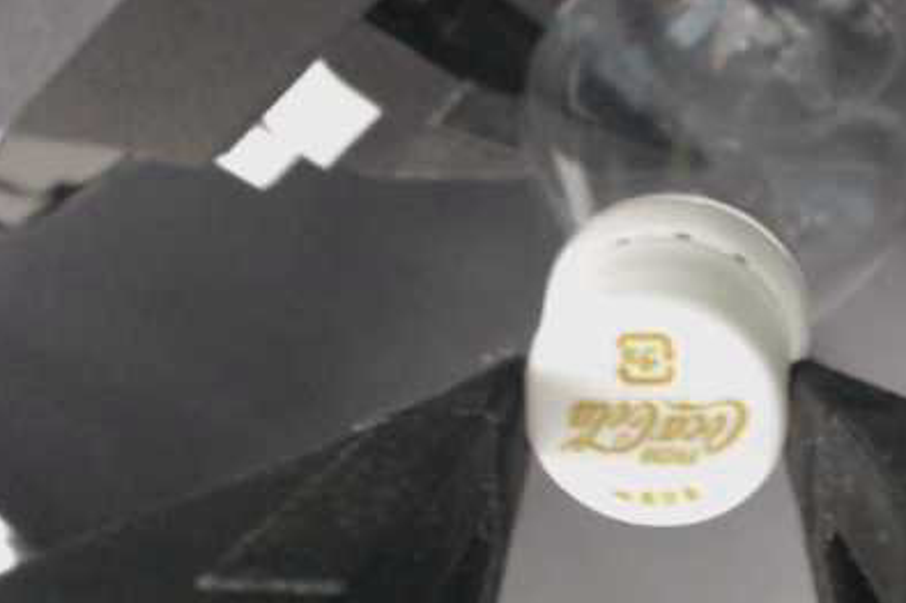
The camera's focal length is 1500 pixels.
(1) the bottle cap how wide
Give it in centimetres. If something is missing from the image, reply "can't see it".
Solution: 2.6
